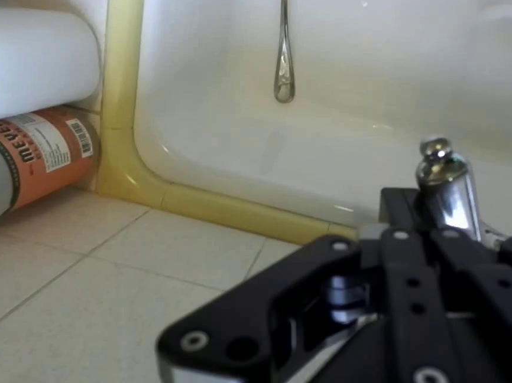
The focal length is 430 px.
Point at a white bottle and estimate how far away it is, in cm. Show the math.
Position in the image: (17, 53)
Edges: (18, 8), (18, 114)
Span in the image = 114 − 8 = 106 px
Physical span ≈ 7.2 cm
Distance from the camera = focal length × physical span / span in the image = 430 × 7.2 / 106 = 29.2 cm
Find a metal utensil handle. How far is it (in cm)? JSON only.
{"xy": [285, 72], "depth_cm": 51.2}
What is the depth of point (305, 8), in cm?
49.0
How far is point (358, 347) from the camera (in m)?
0.087
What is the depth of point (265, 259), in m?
0.350
